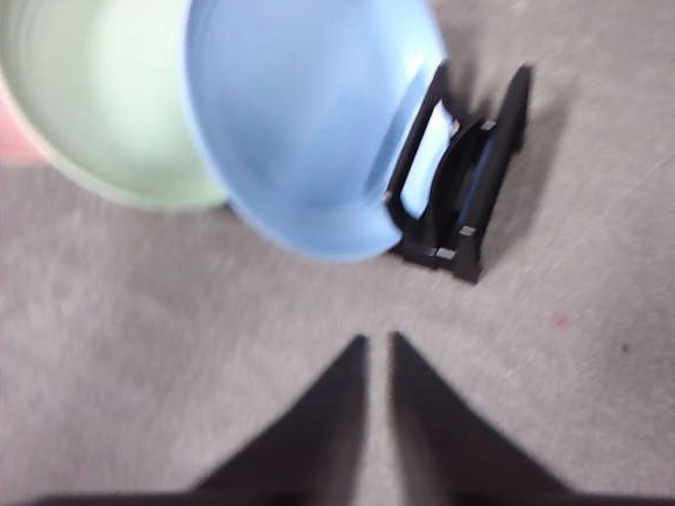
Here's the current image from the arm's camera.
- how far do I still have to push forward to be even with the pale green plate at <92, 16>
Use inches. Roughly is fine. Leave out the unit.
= 10
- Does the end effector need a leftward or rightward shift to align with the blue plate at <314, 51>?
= left
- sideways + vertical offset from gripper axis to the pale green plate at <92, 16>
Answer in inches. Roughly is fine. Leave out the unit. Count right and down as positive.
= [-7, -3]
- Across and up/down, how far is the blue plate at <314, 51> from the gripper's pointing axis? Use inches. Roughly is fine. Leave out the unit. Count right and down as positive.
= [-2, -2]
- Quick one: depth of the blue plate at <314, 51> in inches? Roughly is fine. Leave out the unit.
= 13
